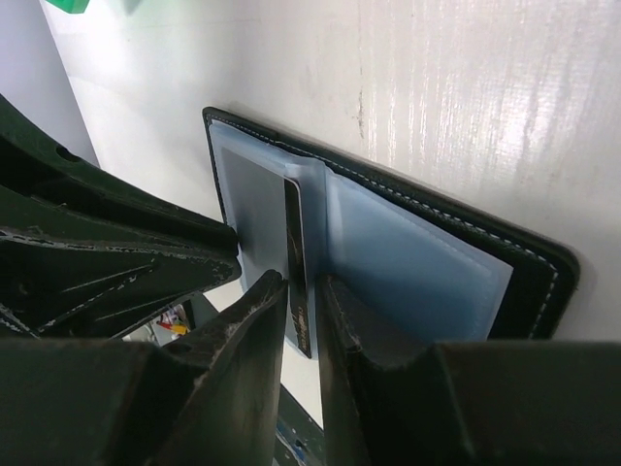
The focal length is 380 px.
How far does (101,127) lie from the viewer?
0.458 metres

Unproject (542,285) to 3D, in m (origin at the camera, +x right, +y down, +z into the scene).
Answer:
(0.049, 0.012, 0.079)

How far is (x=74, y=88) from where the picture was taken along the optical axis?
522mm

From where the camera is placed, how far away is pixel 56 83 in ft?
1.880

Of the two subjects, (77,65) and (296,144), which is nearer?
(296,144)

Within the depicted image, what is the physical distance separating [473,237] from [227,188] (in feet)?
0.382

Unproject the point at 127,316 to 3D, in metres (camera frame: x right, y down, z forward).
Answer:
(-0.078, 0.038, 0.164)

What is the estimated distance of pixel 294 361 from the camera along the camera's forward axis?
8.76 inches

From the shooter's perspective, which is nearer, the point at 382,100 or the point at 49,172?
the point at 382,100

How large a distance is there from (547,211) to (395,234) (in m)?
0.038

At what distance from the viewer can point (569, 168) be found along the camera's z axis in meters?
0.070

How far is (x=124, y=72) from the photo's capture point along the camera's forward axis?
28.7 cm

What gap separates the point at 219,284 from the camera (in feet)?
0.569

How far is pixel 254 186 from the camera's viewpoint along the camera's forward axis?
15.1 centimetres

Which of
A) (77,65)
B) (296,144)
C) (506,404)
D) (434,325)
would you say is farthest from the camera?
(77,65)

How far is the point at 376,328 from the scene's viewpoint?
8.5cm

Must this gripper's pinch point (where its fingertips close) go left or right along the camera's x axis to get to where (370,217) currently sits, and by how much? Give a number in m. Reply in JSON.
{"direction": "right", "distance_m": 0.021}

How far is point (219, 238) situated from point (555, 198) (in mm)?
137

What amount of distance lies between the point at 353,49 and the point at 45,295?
0.142 meters

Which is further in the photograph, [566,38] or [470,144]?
[470,144]

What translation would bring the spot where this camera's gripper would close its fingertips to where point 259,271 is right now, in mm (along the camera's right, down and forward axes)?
(-20, 1, 29)

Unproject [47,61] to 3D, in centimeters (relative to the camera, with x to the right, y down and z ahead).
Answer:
(-38.6, -24.9, 55.7)

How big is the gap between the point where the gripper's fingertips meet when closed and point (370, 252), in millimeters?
40

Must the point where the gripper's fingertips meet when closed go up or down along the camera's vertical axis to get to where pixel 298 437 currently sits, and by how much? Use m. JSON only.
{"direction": "down", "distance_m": 0.130}

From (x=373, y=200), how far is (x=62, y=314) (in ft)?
0.422

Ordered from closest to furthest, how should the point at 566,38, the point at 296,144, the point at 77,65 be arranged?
the point at 566,38 < the point at 296,144 < the point at 77,65
